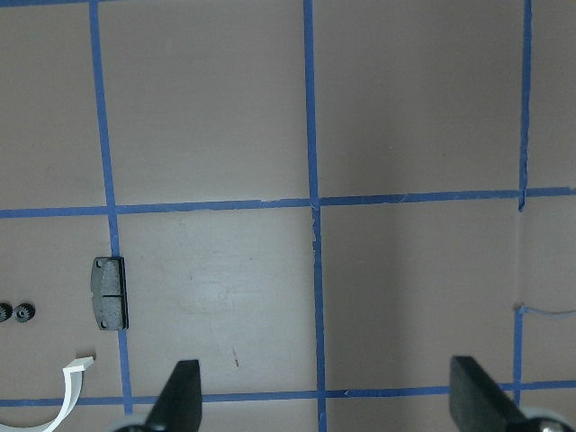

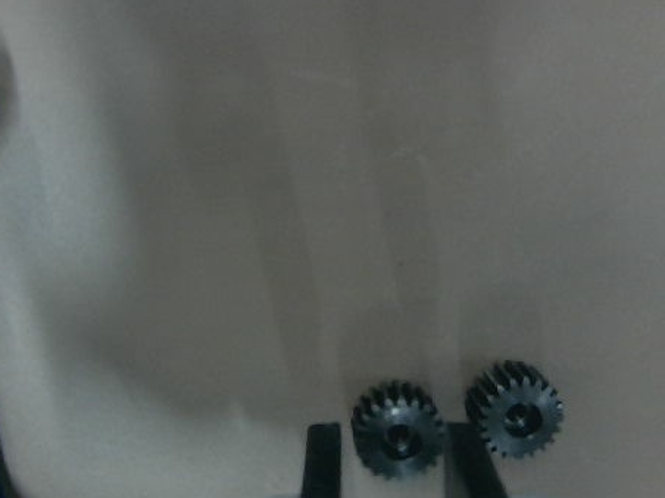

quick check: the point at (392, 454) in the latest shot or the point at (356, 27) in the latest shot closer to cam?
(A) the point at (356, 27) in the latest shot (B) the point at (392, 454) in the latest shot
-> A
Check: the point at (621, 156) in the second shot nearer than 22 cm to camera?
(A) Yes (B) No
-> A
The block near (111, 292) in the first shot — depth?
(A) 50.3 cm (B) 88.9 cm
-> A
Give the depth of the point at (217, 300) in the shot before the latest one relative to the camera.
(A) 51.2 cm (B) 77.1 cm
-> A
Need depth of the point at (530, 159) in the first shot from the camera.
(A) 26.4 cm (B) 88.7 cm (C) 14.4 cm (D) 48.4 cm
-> D
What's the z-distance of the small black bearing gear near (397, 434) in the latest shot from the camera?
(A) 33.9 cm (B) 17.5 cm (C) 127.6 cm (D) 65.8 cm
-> B
